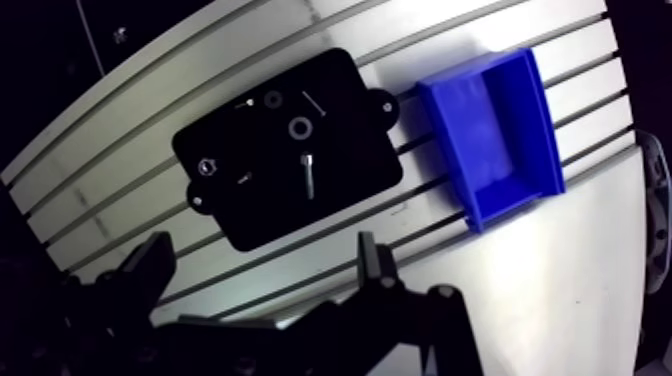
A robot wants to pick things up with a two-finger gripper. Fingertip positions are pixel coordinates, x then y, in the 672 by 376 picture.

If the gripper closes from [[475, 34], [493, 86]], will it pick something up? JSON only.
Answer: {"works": true}

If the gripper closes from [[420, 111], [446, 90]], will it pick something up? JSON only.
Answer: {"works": false, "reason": "off_balance"}

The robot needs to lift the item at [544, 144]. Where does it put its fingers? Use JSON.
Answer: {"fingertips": [[513, 139], [560, 128]]}

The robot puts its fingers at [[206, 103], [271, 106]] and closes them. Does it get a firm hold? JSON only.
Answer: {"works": false, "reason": "slips"}

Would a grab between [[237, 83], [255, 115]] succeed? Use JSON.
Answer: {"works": true}

